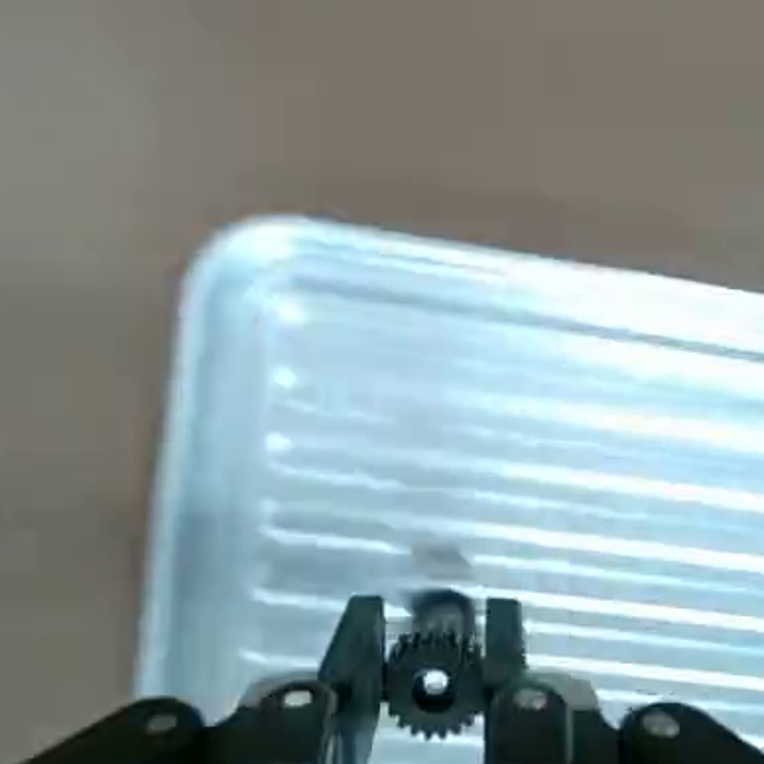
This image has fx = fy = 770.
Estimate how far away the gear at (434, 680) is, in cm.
15.1
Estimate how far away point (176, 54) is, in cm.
21.9
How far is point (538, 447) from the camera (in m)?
0.236
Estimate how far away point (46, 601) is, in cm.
23.0
